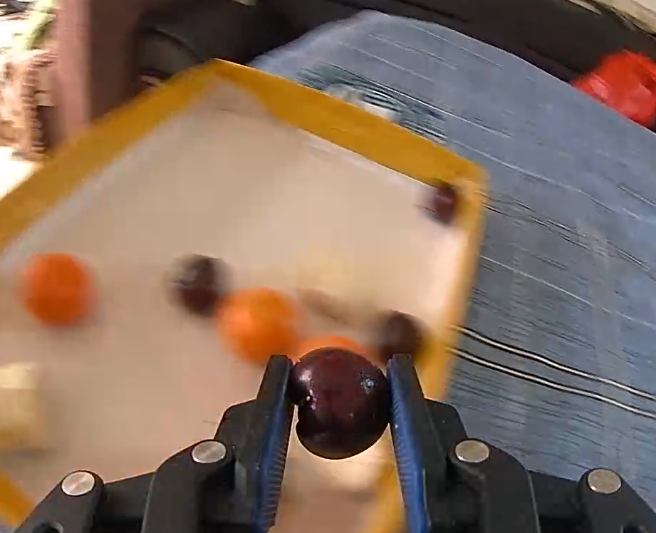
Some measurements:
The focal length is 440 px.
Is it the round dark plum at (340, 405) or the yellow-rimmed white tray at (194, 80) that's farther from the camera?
the yellow-rimmed white tray
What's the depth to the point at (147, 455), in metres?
0.161 metres
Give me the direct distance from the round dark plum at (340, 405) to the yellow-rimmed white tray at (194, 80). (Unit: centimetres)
29.0 centimetres
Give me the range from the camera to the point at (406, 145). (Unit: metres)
0.315 metres
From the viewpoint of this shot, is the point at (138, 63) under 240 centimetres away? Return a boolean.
true
